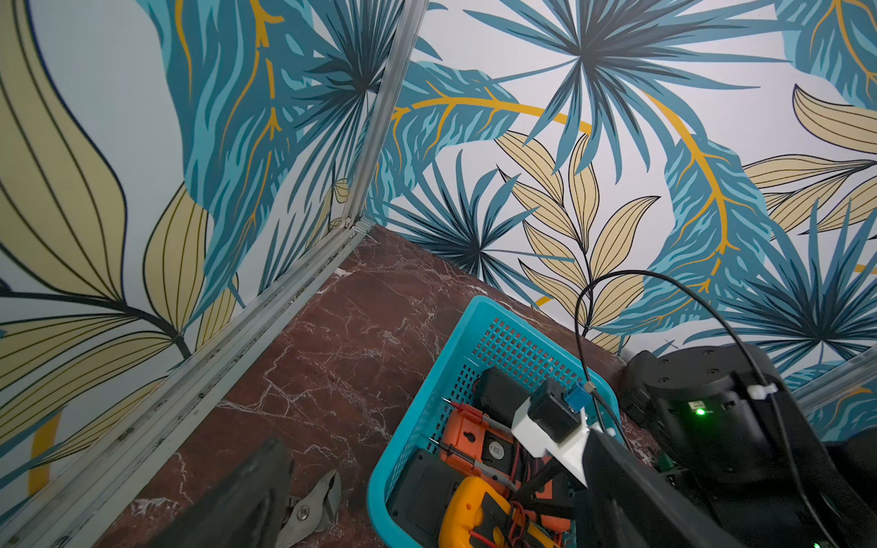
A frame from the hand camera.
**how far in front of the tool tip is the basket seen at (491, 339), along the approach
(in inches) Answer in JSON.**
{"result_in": 14.0}

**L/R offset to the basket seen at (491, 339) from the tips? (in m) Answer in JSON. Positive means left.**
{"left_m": -0.092}

